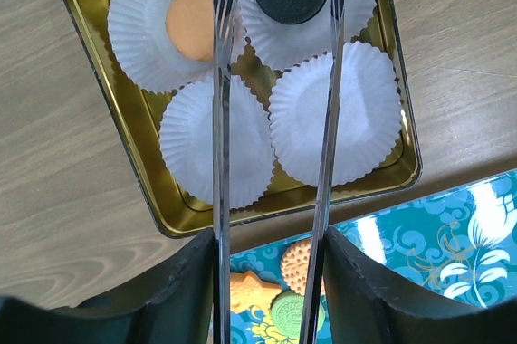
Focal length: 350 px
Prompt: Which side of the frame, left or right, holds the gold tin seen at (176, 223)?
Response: Left.

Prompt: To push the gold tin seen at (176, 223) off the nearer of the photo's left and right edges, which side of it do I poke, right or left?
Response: Right.

